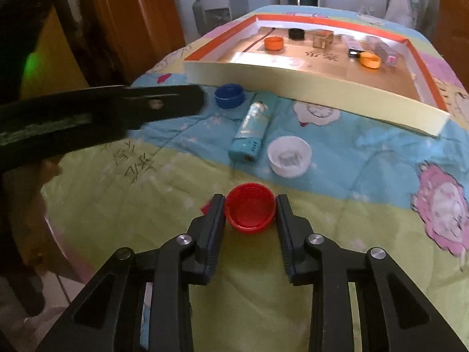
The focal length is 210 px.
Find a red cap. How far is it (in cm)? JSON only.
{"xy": [251, 205], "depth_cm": 12.0}
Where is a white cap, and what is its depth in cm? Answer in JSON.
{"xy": [289, 154], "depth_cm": 14.5}
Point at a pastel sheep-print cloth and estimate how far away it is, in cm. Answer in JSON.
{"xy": [393, 170], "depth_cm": 13.2}
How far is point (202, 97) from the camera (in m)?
0.121
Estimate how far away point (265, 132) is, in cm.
17.0
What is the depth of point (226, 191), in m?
0.142
